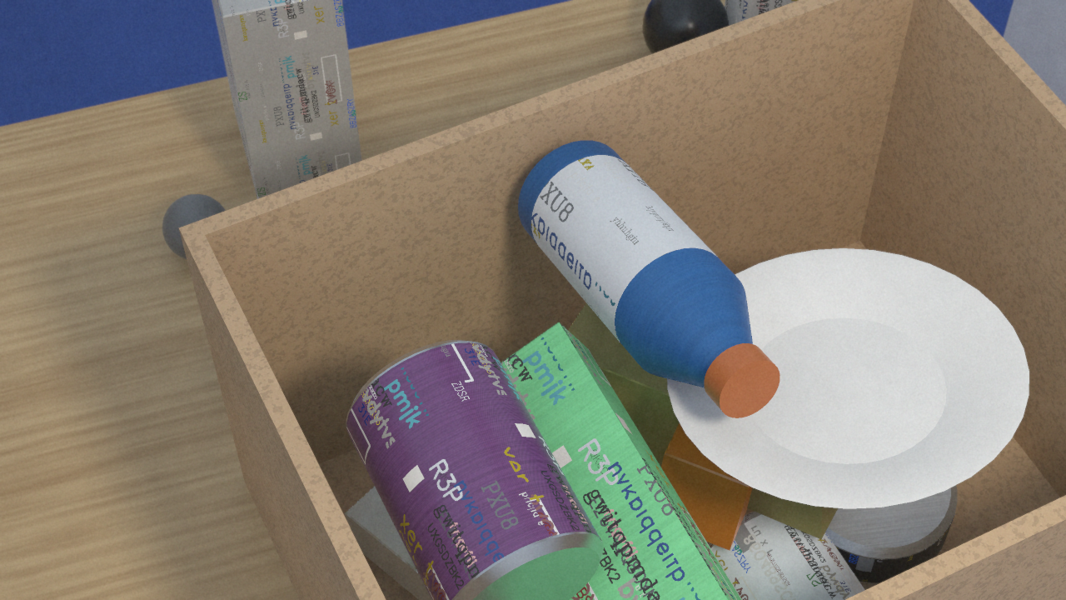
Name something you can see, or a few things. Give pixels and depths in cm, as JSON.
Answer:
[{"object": "bottle", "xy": [646, 275], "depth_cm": 78.3}, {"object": "ball", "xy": [680, 22], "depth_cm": 112.1}]

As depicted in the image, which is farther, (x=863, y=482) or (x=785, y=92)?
(x=785, y=92)

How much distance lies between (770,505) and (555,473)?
16.1 centimetres

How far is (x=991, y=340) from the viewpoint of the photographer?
0.81 m

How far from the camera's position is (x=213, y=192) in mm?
1103

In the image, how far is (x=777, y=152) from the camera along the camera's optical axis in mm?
962

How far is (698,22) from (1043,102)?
319 millimetres

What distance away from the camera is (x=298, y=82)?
3.290ft

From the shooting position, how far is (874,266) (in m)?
0.85

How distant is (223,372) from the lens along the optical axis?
2.815 ft

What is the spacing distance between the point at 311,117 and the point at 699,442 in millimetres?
357

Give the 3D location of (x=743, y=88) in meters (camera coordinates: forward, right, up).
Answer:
(0.904, 0.107, 0.107)

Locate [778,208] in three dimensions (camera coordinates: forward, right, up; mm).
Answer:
(1004, 138, 51)

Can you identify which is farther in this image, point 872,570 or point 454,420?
point 872,570

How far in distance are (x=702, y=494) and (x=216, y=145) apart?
0.44m

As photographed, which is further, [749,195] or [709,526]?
[749,195]

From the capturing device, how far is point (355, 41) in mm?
2307

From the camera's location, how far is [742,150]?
3.100 ft
